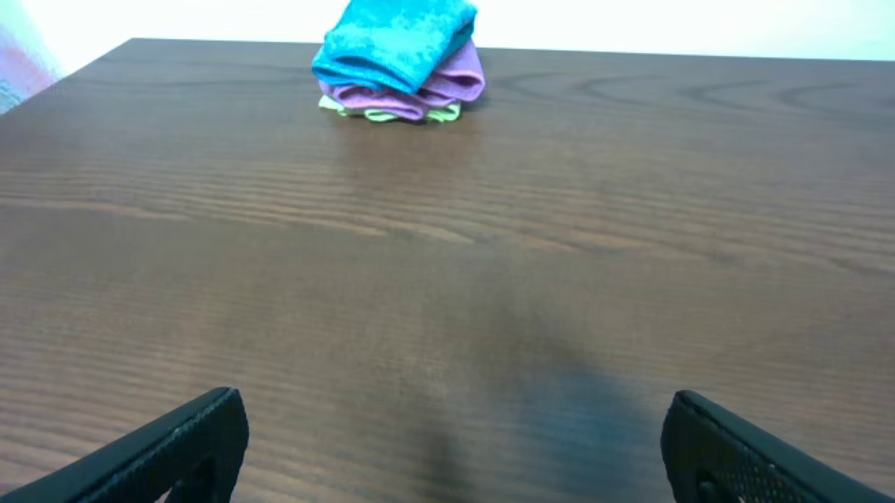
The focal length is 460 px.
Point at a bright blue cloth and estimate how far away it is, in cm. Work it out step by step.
Pixel: (393, 37)
Opposite edges: (323, 46), (459, 46)
Span in pixels = 459 - 323 = 136 px
Physical span ~ 12.1 cm
Depth = focal length * physical span / span in pixels = 460 * 12.1 / 136 = 40.9 cm
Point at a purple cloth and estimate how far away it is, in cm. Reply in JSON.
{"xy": [455, 84], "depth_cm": 42.5}
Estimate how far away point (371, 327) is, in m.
0.27
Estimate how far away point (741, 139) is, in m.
0.41
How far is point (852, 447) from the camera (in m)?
0.22
